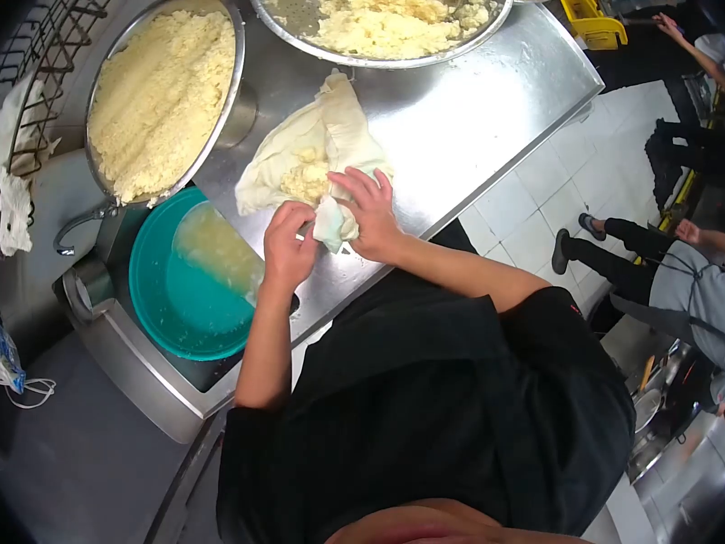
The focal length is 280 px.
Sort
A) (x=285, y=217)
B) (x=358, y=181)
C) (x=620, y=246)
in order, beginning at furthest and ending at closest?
(x=620, y=246) → (x=358, y=181) → (x=285, y=217)

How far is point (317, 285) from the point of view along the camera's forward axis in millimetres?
575

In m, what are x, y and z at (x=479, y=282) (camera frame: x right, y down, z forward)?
(0.156, 0.013, 0.349)

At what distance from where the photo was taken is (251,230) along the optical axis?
1.726ft

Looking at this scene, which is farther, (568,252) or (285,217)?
(568,252)

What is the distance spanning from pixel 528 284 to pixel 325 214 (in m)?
0.288

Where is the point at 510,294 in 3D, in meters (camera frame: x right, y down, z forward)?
(0.190, 0.029, 0.321)

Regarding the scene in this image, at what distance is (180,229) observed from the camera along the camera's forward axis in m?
0.778

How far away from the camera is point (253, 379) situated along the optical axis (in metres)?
0.365

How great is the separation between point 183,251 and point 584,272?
1.993 meters

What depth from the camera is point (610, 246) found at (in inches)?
47.64

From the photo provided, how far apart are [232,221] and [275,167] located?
0.488 ft

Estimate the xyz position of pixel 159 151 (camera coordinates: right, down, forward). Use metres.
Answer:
(-0.297, -0.175, 0.298)

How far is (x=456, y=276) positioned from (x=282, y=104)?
0.434m

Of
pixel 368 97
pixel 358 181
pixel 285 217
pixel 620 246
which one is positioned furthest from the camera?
pixel 620 246

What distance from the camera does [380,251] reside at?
412mm

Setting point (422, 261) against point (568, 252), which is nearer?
point (422, 261)

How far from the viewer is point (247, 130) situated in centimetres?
45.5

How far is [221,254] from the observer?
79.8 cm

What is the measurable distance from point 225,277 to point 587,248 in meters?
1.853

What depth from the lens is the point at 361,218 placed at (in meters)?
0.390

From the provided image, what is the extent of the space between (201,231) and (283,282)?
0.608 metres

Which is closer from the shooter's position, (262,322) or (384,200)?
(262,322)
